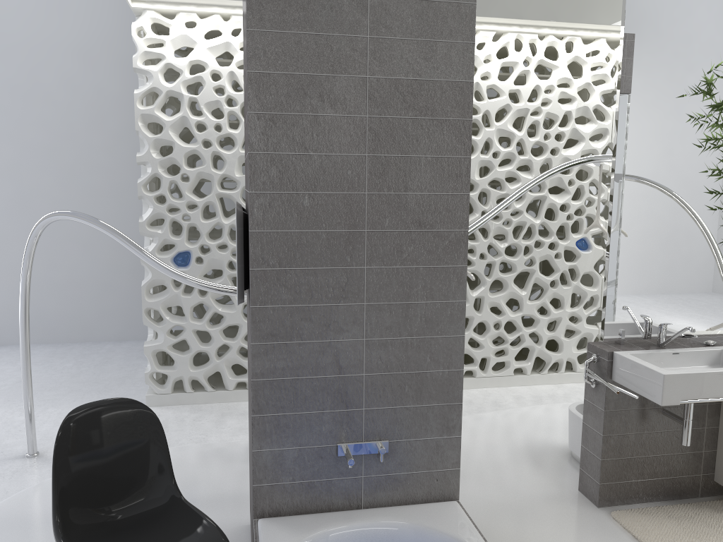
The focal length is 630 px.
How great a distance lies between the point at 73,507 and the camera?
2.27 metres

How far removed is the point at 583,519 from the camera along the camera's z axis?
10.5 feet

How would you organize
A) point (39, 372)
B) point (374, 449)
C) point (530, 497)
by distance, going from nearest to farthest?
point (374, 449), point (530, 497), point (39, 372)

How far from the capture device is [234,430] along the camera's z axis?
15.3 feet

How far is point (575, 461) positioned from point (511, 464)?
0.41 meters

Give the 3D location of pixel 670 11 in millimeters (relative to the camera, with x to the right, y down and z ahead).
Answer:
(1542, -1295, 3125)

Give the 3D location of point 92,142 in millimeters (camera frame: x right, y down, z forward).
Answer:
(-2943, -1404, 6858)

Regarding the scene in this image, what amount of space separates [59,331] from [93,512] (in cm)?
532

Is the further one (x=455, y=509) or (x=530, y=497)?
(x=530, y=497)

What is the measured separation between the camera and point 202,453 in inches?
154

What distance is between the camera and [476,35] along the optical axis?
5250 millimetres

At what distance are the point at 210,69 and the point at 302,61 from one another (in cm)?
303

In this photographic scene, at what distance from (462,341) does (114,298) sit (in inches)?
226

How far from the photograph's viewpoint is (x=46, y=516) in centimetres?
315

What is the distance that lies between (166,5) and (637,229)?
368 centimetres

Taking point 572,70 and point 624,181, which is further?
point 572,70

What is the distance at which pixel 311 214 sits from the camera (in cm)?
220

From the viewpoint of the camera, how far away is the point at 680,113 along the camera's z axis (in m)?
3.21

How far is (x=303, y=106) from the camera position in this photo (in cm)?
214

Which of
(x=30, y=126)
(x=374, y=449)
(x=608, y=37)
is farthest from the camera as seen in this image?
(x=30, y=126)

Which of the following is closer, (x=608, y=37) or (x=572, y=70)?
(x=608, y=37)

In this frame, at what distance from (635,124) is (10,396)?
5.20 meters

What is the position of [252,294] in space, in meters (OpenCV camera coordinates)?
(-0.38, 0.08, 2.19)
